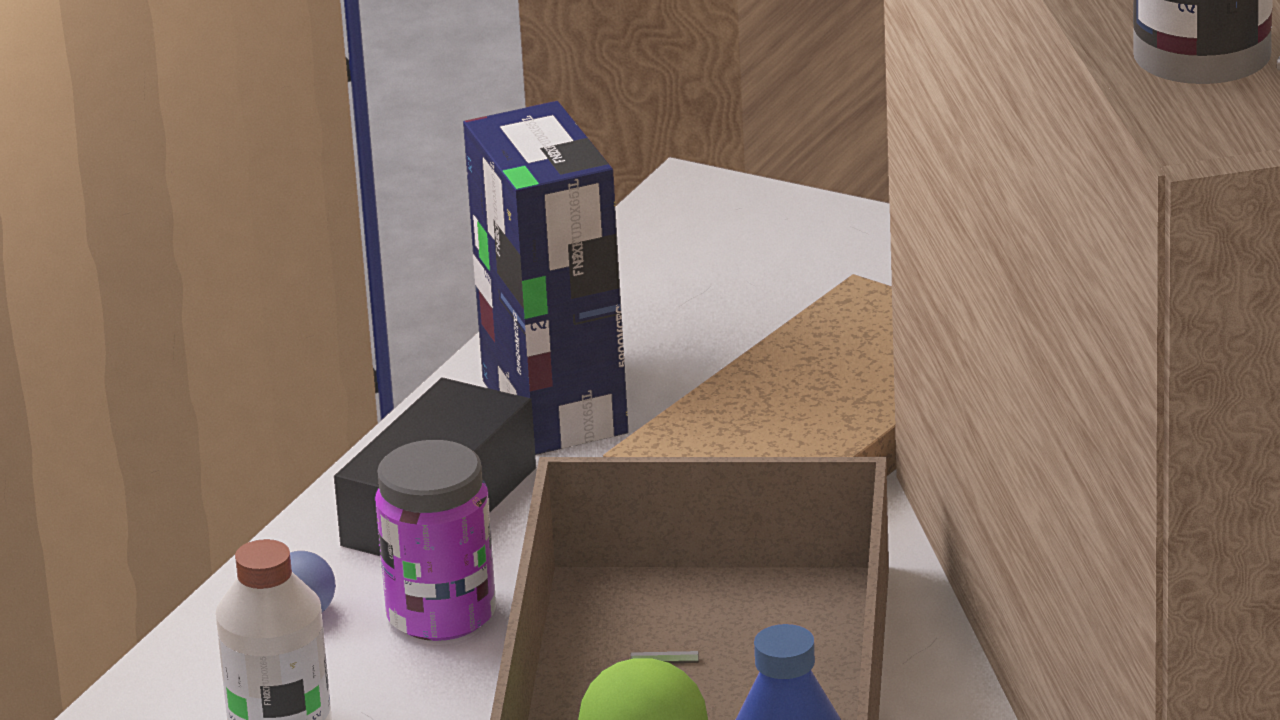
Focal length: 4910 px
Prompt: In this image, is the jar located at (435, 540) over 6 ft away from the camera?
Response: yep

Prompt: quick q: the box located at (547, 272) farther from cam than the spot at (1203, 700)?
Response: yep

Prompt: What is the direct line distance between the bottle located at (272, 640) and the spot at (377, 458)?
Response: 0.8 ft

Prompt: As seen in the photo, which lies farther from the camera: the spot at (458, 396) or the spot at (1201, 539)?
Response: the spot at (458, 396)

Prompt: Estimate the distance from the camera to the bottle located at (272, 640).
Response: 8.8 ft

Prompt: How far is the spot at (541, 417) from me, looking through this camera?
Response: 9.7 ft

Prompt: what depth is the spot at (243, 715) at
Response: 8.9 ft

